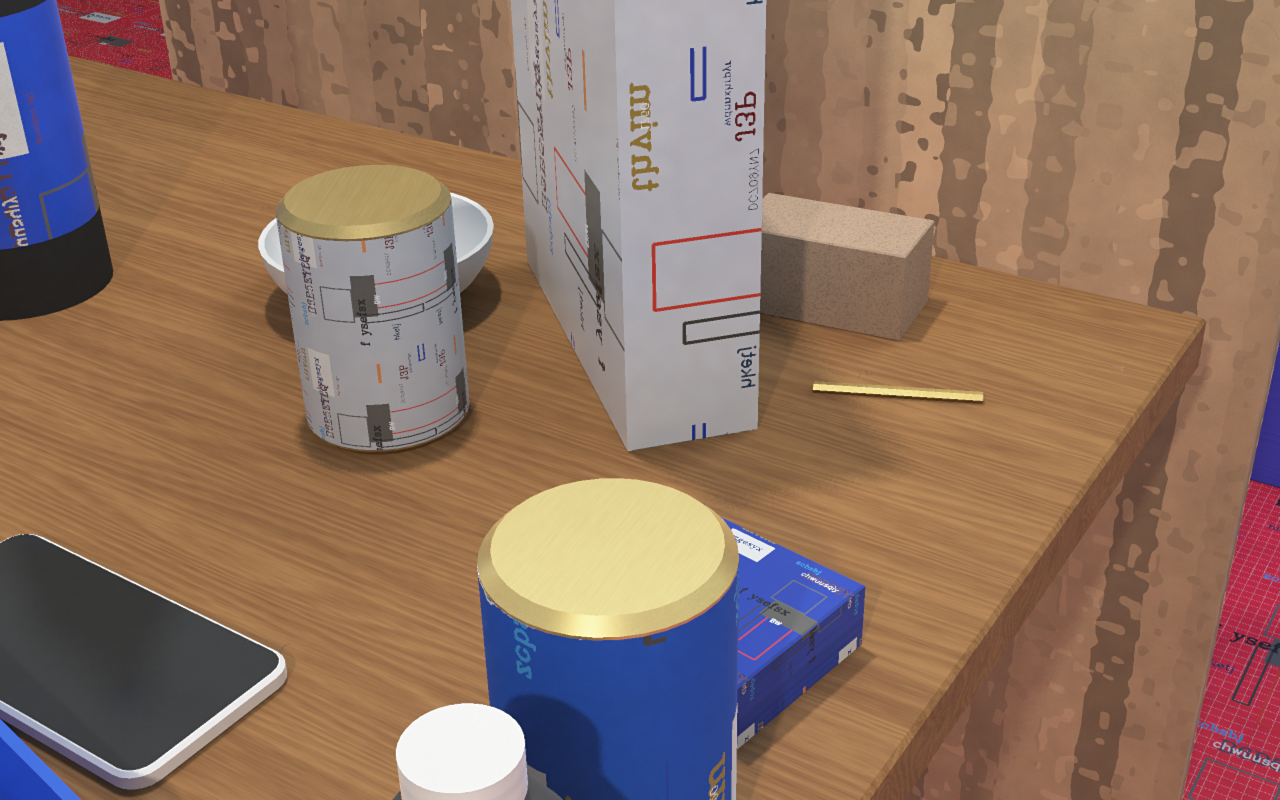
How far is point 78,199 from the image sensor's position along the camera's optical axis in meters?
0.806

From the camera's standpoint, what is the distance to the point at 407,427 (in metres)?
0.679

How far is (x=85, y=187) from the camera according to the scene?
812mm

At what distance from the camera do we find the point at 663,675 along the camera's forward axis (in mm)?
419

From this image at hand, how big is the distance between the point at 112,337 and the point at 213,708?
12.37 inches

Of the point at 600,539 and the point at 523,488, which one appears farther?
the point at 523,488

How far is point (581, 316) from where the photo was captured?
735 millimetres

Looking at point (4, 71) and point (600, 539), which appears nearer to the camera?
point (600, 539)

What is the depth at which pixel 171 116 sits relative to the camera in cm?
106.9

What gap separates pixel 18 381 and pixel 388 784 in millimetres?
351

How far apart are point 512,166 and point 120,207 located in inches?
9.35

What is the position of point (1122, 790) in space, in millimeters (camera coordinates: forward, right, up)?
(1144, 355, -287)

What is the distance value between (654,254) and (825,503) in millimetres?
125

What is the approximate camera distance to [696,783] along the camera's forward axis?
447 mm

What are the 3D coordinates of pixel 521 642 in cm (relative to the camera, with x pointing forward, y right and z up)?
(42.0, -3.2, -6.5)

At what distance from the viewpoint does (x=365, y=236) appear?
2.070 feet

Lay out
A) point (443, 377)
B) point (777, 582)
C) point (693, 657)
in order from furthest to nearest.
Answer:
point (443, 377) → point (777, 582) → point (693, 657)
